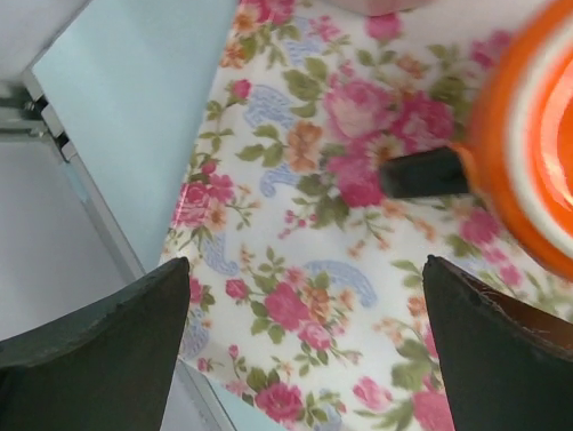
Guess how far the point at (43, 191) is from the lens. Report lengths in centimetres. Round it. 34 centimeters
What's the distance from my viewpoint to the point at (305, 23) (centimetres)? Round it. 21 centimeters
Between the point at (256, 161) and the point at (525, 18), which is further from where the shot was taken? The point at (256, 161)
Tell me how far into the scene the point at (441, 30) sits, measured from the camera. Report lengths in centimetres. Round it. 18 centimeters
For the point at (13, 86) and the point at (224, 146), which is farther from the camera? The point at (13, 86)
